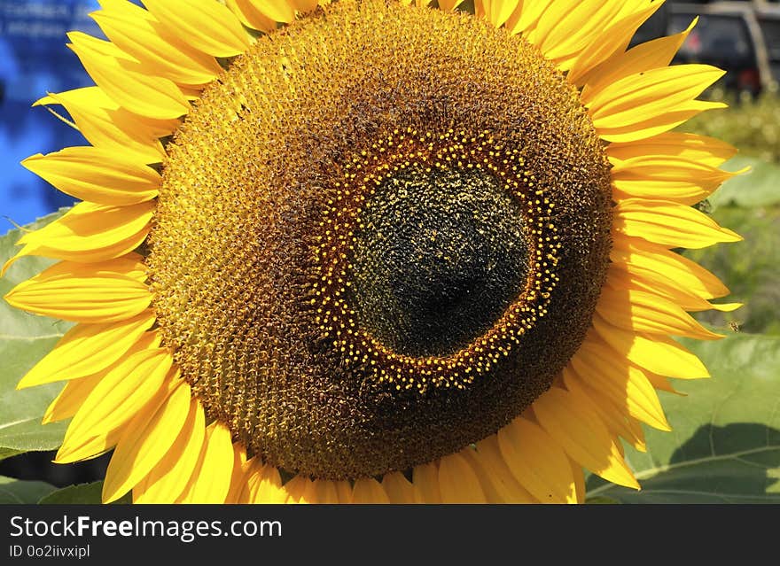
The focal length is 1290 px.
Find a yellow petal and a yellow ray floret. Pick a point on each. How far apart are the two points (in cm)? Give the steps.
Yellow petal: at (89, 234), depth ≈ 57.4 cm
Yellow ray floret: at (85, 292), depth ≈ 57.5 cm
Offset in the image plane ≈ 2.6 cm
Depth offset = 57.5 - 57.4 = 0.1 cm
Total distance = √(offset in the image plane² + depth offset²) = √(2.6² + 0.1²) = 2.6 cm
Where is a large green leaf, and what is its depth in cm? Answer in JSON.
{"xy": [81, 495], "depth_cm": 65.3}
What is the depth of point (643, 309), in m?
0.63
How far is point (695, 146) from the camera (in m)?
0.62
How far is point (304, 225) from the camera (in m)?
0.55
